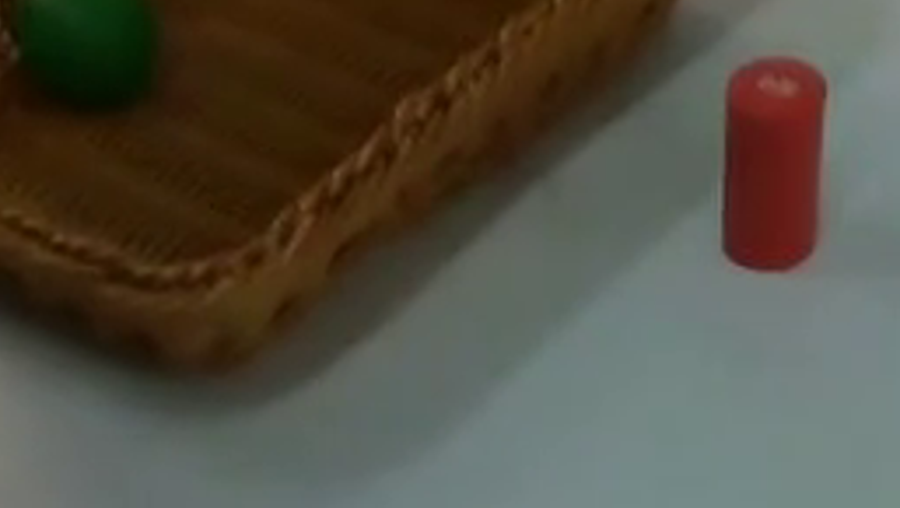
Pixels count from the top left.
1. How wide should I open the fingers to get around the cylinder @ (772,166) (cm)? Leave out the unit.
2.9
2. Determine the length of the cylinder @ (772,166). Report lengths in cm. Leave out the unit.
6.7
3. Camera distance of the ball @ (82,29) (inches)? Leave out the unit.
26.6
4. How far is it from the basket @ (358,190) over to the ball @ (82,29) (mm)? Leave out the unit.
140
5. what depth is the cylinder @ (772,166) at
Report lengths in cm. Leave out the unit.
62.4
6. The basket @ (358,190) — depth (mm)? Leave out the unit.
594
